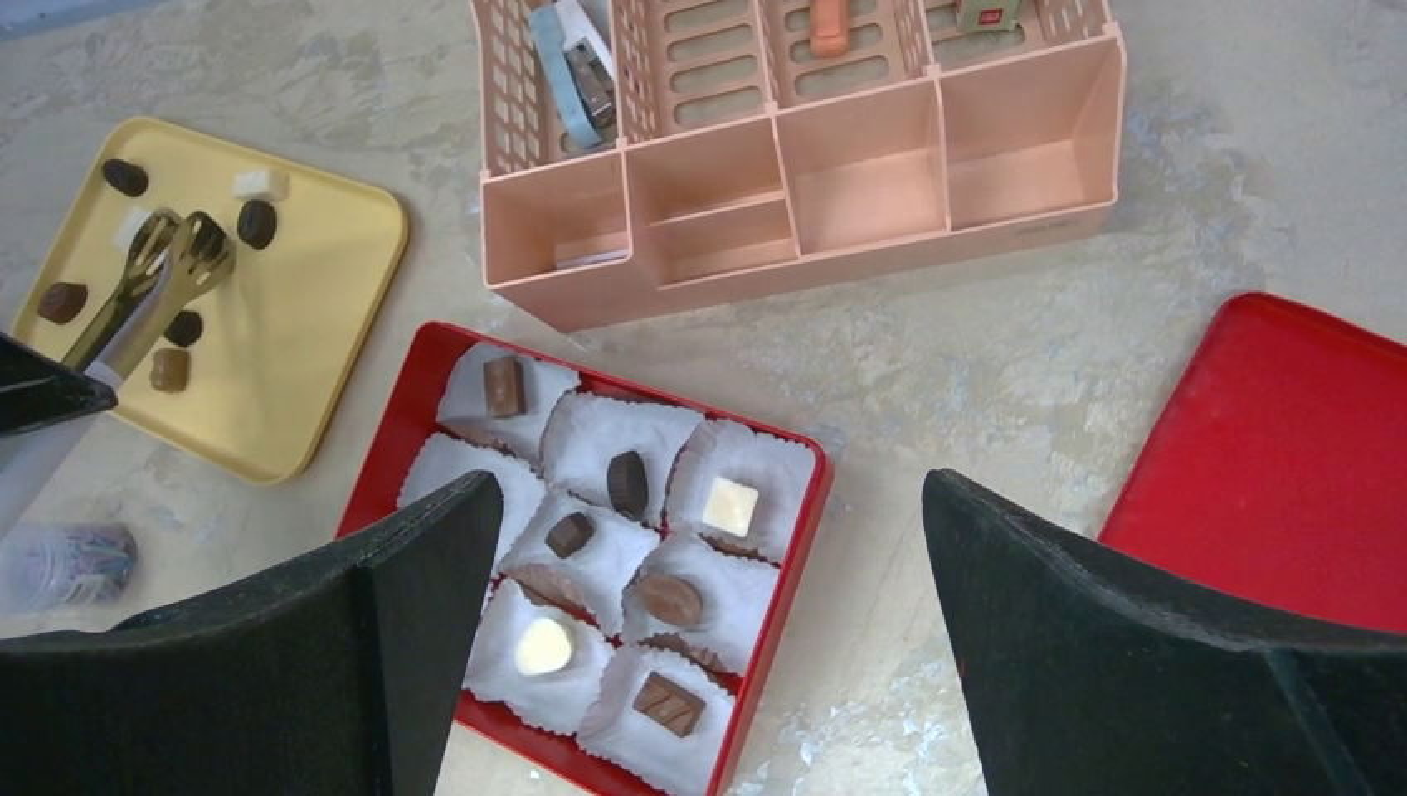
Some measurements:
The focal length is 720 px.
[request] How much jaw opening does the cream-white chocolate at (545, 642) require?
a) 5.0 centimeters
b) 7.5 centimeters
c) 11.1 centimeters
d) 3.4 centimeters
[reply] d
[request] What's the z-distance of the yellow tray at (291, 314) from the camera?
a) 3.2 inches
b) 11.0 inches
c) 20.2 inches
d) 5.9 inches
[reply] c
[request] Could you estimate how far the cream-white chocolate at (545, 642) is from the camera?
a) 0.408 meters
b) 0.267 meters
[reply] a
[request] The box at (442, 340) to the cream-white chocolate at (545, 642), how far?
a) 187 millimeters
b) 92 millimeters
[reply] a
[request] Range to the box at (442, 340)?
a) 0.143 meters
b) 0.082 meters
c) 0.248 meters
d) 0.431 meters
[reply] d
